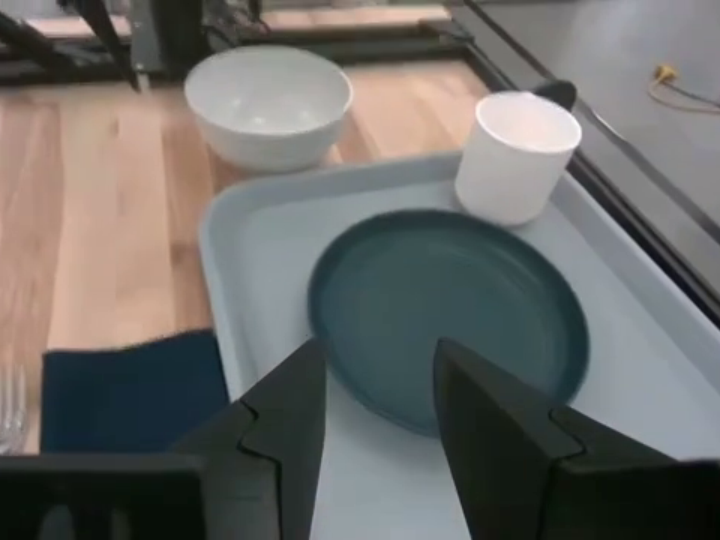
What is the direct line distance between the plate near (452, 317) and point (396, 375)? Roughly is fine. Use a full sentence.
The vector from the plate near (452, 317) to point (396, 375) has a length of 3 inches.

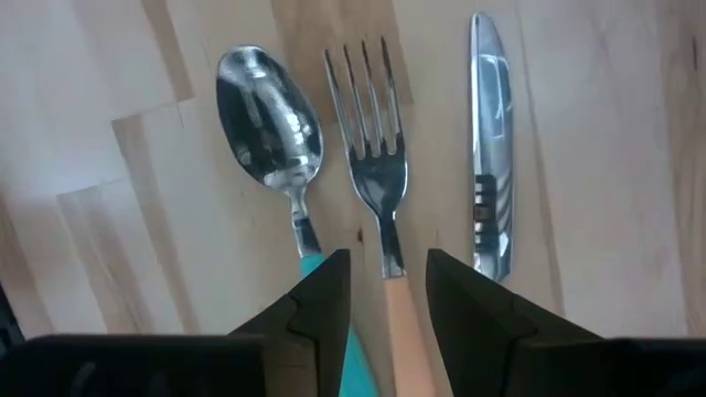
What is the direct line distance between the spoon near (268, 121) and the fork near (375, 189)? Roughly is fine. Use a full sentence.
The vector from the spoon near (268, 121) to the fork near (375, 189) has a length of 2 inches.

